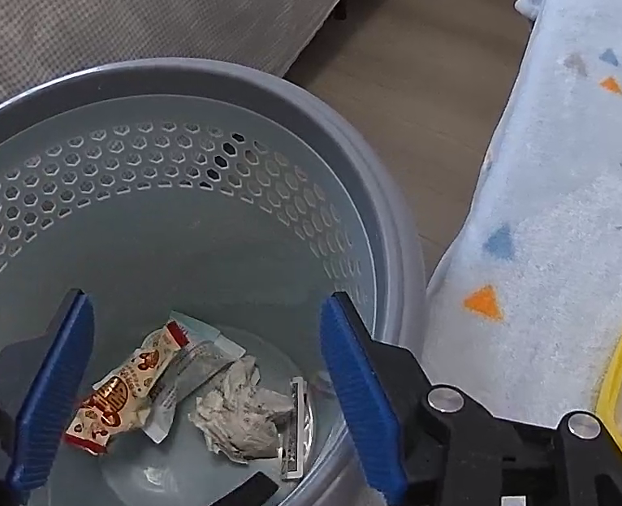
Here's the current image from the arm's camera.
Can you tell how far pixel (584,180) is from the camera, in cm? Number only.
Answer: 21.9
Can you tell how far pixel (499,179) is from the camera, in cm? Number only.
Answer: 22.4
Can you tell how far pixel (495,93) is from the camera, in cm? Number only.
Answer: 86.8
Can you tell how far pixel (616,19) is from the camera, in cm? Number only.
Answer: 28.6
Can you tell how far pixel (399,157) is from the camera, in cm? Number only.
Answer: 79.6
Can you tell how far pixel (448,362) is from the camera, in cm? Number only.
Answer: 18.1
